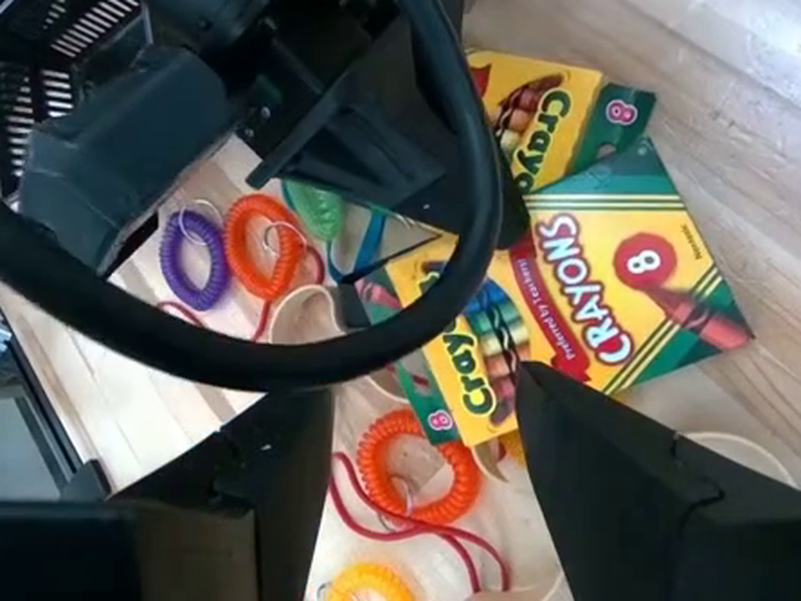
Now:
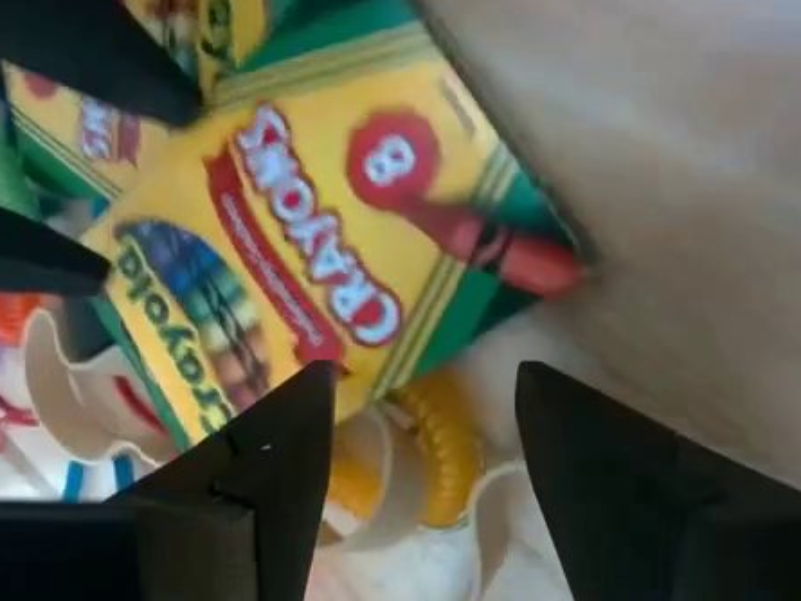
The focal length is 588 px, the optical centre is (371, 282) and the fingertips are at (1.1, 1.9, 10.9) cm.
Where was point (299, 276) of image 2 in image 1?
[566, 316]
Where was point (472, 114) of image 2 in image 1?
[700, 247]
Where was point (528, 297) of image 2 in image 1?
[713, 350]
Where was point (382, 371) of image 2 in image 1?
[613, 379]
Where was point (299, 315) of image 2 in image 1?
[560, 339]
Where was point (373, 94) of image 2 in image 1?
[640, 224]
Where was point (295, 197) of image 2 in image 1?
[574, 269]
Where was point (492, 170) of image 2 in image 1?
[706, 278]
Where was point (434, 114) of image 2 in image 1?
[677, 242]
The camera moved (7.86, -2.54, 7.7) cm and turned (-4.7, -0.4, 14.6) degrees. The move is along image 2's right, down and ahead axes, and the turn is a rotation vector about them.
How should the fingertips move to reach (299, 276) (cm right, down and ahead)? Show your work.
Match in image 1: (566, 316)
Lens distortion: small
With the camera's turn undone = (566, 316) rotated by (4.7, 0.4, -14.6) degrees = (567, 217)
Disparity in x = 567 - 299 = 268 px
Pixels from centre = 567 - 371 = 196 px
Depth = (focal length * move right - pixels from centre * move ahead) / disparity = (588 * 7.86 - 196 * 7.7) / 268 = (4621.68 - 1509.2) / 268 = 3112.48 / 268 = 11.6 cm
Right of the camera = (x - centre x) * depth / focal length = (299 - 371) * 11.6 / 588 = -1.4 cm
Down from the camera = (y - centre y) * depth / focal length = (276 - 282) * 11.6 / 588 = -0.1 cm
From the fingertips = (right, down, depth) - fingertips = (-1.4, -0.1, 11.6) - (1.1, 1.9, 10.9) = (-2.5, -2.0, 0.7) cm
Between the fingers? maybe
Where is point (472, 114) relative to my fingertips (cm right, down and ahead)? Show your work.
Match in image 1: (700, 247)
Lens distortion: small
With the camera's turn undone = (700, 247) rotated by (4.7, 0.4, -14.6) degrees = (684, 114)
Disparity in x = 684 - 472 = 212 px
Pixels from centre = 684 - 371 = 313 px
Depth = (focal length * move right - pixels from centre * move ahead) / disparity = (588 * 7.86 - 313 * 7.7) / 212 = (4621.68 - 2410.1) / 212 = 2211.58 / 212 = 10.4 cm
Right of the camera = (x - centre x) * depth / focal length = (472 - 371) * 10.4 / 588 = 1.8 cm
Down from the camera = (y - centre y) * depth / focal length = (114 - 282) * 10.4 / 588 = -3.0 cm
From the fingertips = (right, down, depth) - fingertips = (1.8, -3.0, 10.4) - (1.1, 1.9, 10.9) = (0.7, -4.9, -0.5) cm
Between the fingers? no
